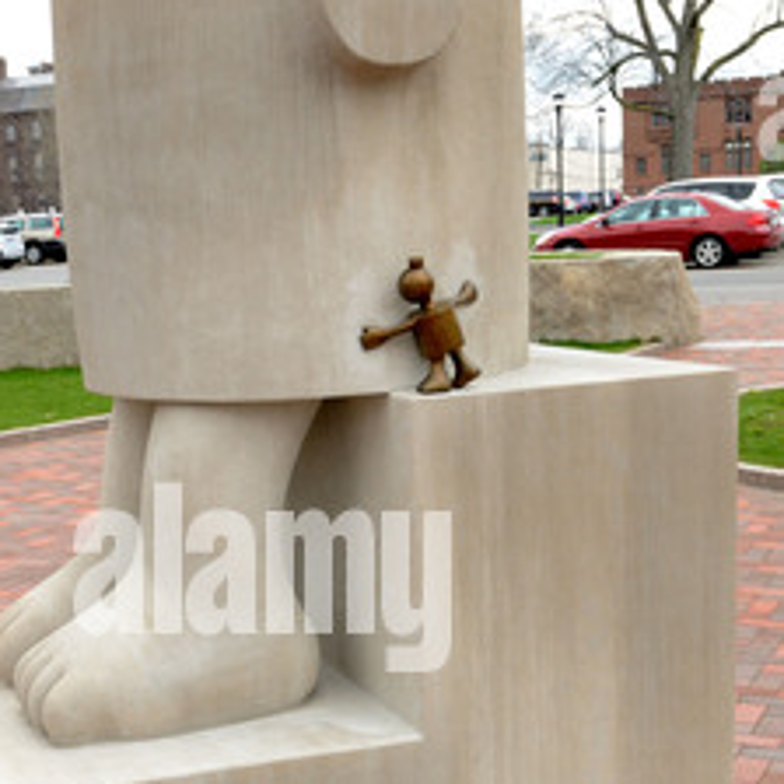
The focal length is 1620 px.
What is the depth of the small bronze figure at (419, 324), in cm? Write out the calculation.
Edge pixels: (366, 326), (460, 388)
Physical size ~ 23.8 cm
Size in the image = sqrt((460 - 366)**2 + (388 - 326)**2) = 113 px
Distance = focal length * physical size / size in the image = 1620 * 23.8 / 113 = 341.2 cm
